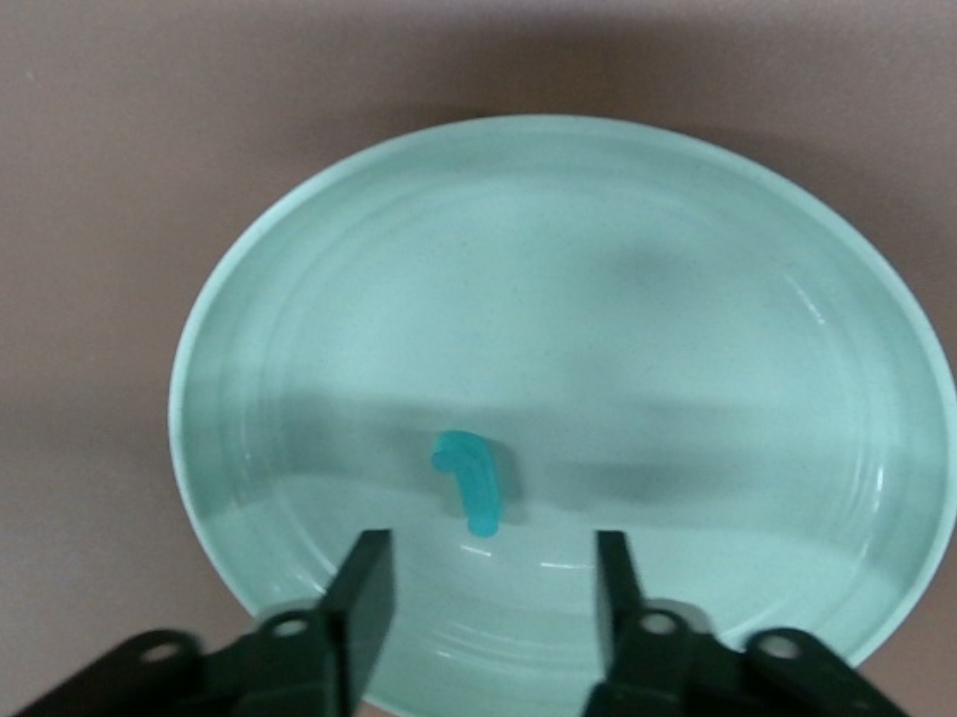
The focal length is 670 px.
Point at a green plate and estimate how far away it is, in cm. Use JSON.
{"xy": [564, 341], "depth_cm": 17.5}
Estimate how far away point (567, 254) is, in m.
0.164
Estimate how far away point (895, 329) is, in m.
0.146
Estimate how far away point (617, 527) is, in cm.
19.9
